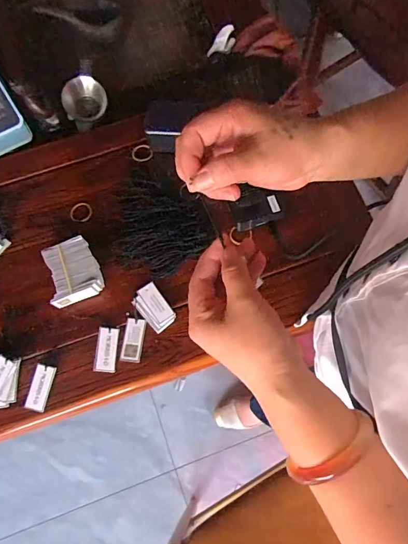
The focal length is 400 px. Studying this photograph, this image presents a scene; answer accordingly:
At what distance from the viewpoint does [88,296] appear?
560 millimetres

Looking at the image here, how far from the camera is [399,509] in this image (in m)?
0.245

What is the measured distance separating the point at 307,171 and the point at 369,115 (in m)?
0.066

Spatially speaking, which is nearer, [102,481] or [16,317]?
[16,317]

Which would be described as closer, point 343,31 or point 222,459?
point 222,459

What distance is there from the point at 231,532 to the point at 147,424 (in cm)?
59.6

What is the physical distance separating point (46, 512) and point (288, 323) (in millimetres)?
1169

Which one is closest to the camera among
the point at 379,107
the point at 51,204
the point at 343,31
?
the point at 379,107

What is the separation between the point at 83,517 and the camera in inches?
48.23

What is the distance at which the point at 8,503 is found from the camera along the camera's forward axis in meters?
1.277

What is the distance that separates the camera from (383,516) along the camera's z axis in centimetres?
24.1

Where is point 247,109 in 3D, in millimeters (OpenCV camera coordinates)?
(32, -119, 301)

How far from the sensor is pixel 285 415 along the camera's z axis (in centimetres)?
26.2

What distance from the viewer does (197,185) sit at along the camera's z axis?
301 mm

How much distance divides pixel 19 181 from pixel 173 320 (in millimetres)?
338

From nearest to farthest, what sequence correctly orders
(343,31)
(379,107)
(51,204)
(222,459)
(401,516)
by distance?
(401,516) < (379,107) < (51,204) < (222,459) < (343,31)

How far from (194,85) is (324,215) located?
37.1 centimetres

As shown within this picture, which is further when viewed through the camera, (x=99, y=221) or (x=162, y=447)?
(x=162, y=447)

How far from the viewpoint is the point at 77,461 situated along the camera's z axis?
4.213ft

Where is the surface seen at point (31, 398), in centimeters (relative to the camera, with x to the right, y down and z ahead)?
(-22.6, 16.6, 52.4)

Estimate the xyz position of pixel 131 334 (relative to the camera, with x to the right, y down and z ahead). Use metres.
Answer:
(-0.097, 0.085, 0.541)

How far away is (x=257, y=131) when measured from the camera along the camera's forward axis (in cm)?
29.9

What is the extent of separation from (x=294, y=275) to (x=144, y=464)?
0.938 metres
